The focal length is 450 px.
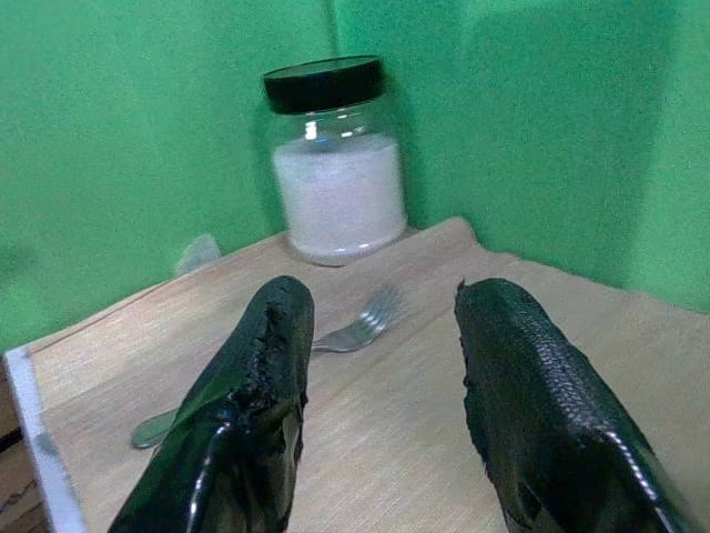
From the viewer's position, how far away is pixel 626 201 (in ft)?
0.938

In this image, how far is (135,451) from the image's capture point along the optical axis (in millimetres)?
250

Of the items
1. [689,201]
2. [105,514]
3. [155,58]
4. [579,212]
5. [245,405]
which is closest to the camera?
[245,405]

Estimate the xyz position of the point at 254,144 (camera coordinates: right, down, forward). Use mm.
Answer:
(-93, -109, 413)

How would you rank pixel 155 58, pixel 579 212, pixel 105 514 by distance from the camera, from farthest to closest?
pixel 155 58 → pixel 579 212 → pixel 105 514

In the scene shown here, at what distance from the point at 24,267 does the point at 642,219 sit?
44.7 cm

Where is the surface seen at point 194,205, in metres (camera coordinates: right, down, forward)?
(-0.144, -0.051, 0.401)

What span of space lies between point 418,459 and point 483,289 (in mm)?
159

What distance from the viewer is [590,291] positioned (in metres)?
0.313

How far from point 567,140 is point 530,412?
0.921 ft

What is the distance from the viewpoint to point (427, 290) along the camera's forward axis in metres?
0.340

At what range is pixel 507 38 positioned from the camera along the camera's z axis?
0.303 meters

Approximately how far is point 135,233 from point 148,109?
0.340ft

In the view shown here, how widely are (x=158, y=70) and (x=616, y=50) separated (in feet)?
1.067

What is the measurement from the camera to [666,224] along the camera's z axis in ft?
0.899

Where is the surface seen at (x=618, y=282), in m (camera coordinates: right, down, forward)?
(0.182, 0.013, 0.309)

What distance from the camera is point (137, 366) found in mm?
312

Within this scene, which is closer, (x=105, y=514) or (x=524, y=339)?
(x=524, y=339)

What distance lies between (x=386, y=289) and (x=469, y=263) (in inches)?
3.00

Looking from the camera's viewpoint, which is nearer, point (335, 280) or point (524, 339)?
point (524, 339)

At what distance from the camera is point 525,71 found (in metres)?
0.302

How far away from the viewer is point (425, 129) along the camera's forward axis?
1.257 feet
